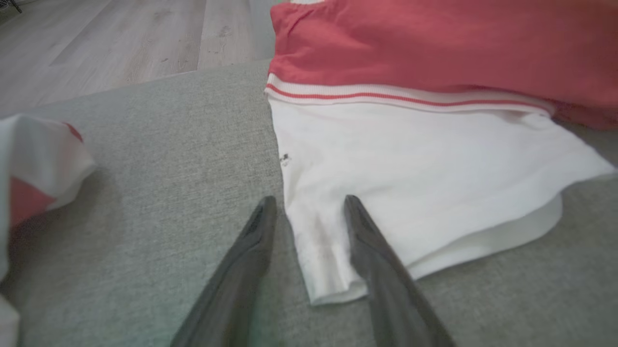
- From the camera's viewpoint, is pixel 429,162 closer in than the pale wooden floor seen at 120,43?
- yes
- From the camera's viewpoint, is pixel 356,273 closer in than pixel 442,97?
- yes
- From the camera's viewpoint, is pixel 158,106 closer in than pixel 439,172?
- no
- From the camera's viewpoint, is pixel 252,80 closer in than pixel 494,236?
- no
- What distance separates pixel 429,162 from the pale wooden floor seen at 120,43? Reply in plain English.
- As the crow flies, pixel 429,162 to the pale wooden floor seen at 120,43 is 157.9 centimeters.
